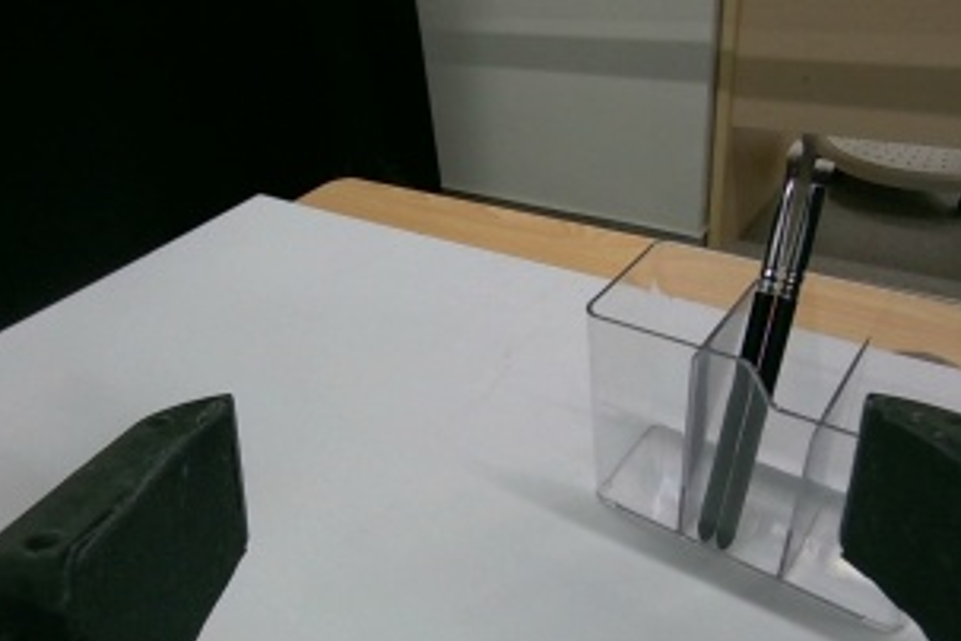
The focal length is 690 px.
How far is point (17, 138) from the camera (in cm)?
114.7
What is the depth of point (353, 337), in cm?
43.9
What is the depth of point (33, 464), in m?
0.381
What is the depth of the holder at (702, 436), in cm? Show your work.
True size ≈ 11.1 cm
Edge pixels: (709, 546), (831, 281)
Apparent size = √((831 - 709)² + (546 - 281)²) = 292 px
Depth = focal length × true size / apparent size = 690 × 11.1 / 292 = 26.2 cm
